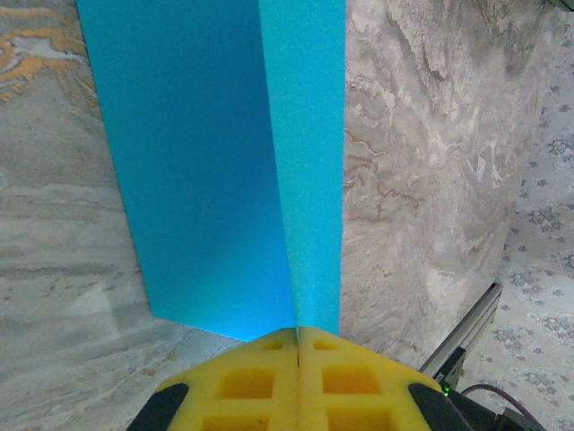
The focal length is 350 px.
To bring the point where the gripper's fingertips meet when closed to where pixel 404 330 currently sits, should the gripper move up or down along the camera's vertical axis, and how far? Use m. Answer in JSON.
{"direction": "down", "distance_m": 0.059}

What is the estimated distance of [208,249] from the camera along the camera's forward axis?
85 millimetres

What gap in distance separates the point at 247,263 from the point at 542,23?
0.42 meters

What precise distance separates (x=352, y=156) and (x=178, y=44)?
0.11 m

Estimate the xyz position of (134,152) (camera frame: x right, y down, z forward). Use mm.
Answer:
(-36, -15, 80)

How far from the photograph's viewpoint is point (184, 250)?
0.288 feet

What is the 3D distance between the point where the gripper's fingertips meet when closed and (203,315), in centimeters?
2.7

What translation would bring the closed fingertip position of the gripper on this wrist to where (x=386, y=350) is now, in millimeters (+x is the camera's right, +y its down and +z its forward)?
(70, 67, 173)

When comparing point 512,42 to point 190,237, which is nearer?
point 190,237

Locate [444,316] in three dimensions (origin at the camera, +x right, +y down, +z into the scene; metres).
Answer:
(0.163, 0.107, 0.373)

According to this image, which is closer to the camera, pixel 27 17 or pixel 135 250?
pixel 27 17

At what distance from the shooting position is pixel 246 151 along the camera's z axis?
2.81 inches

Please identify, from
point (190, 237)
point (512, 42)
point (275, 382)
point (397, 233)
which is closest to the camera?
point (275, 382)

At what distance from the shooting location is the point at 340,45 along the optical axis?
0.10m

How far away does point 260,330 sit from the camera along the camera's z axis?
92 mm

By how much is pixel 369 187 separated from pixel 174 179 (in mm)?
121

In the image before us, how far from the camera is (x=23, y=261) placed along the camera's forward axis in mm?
77

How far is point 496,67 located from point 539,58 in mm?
152

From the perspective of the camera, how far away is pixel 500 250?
51.9cm

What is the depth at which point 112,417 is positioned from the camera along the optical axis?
0.10 m

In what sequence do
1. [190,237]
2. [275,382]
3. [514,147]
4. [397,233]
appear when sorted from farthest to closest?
[514,147] > [397,233] > [190,237] > [275,382]

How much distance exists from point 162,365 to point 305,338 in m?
0.06

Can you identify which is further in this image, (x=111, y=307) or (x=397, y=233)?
(x=397, y=233)

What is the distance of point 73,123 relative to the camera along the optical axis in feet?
0.25

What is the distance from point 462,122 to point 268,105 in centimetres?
23.3

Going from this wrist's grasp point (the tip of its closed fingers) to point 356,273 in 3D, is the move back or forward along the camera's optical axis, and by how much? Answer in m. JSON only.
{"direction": "forward", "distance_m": 0.102}

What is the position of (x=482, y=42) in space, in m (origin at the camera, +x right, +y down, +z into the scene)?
(0.133, -0.121, 0.243)
